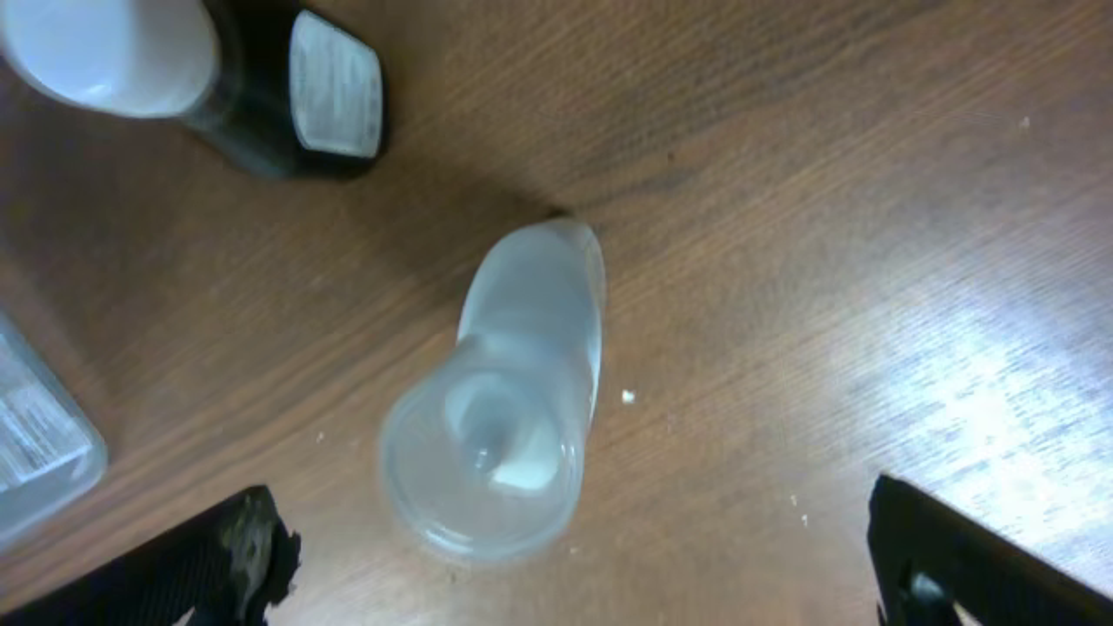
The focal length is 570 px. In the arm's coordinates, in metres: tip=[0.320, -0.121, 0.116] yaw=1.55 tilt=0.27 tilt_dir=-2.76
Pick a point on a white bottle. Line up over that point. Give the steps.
White bottle: at (484, 432)
Spot straight below the gripper: (551, 512)
Gap right in the image: about -0.011 m
Gap up in the image: about 0.014 m
Image right, in the arm's axes = (cos(yaw), sin(yaw)) = (cos(1.55), sin(1.55)) = (0.021, 1.000)
Image up, in the arm's axes = (-sin(yaw), cos(yaw)) = (-1.000, 0.021)
Move = gap right * image right + gap up * image up = -0.011 * (0.021, 1.000) + 0.014 * (-1.000, 0.021) = (-0.014, -0.011) m
Goal = tip + move = (0.320, -0.121) + (-0.014, -0.011) = (0.306, -0.132) m
Length of the move = sqrt((-0.014)^2 + (-0.011)^2) = 0.018 m
Lined up before moving (within 0.02 m)? 0.018 < 0.02, so yes
